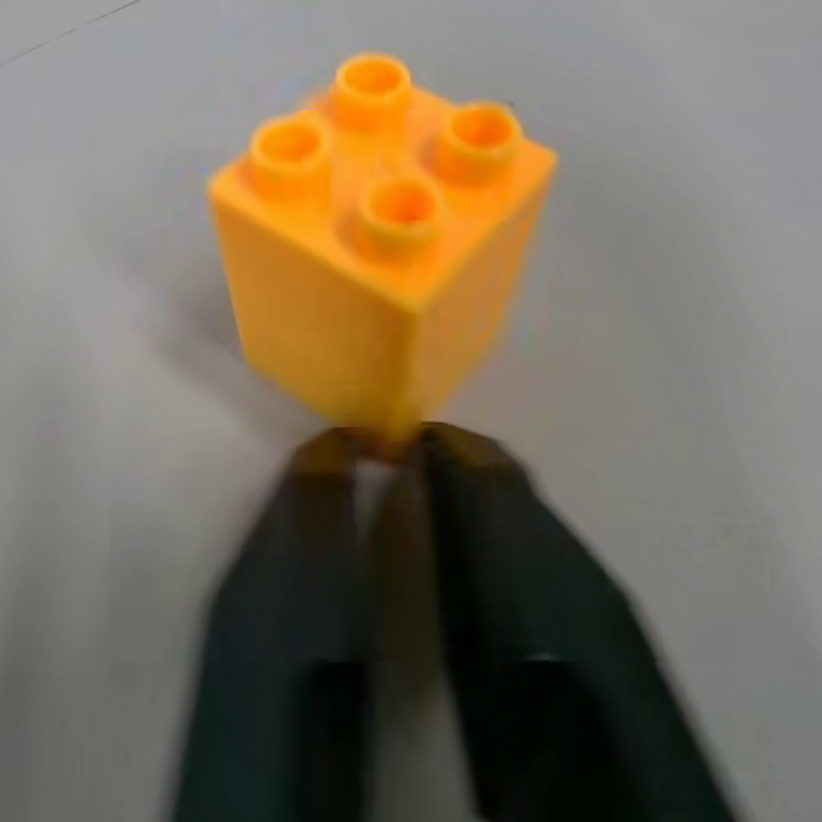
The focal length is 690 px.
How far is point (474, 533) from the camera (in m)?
0.07
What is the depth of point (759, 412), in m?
0.11
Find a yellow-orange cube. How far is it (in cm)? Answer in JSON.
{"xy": [376, 211], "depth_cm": 7.5}
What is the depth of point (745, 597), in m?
0.10
